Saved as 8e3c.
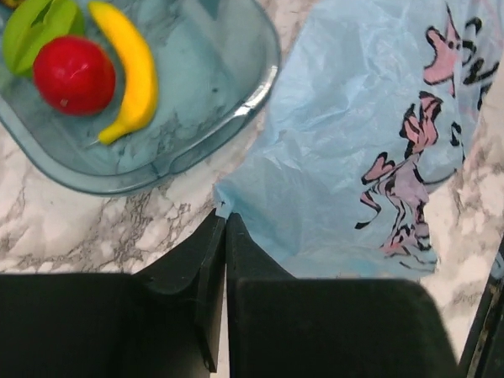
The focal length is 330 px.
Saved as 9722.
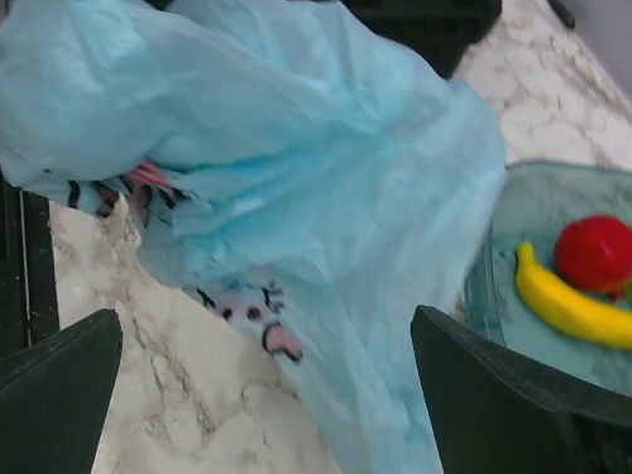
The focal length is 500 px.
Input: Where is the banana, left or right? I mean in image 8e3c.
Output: left
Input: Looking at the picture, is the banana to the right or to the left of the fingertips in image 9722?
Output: right
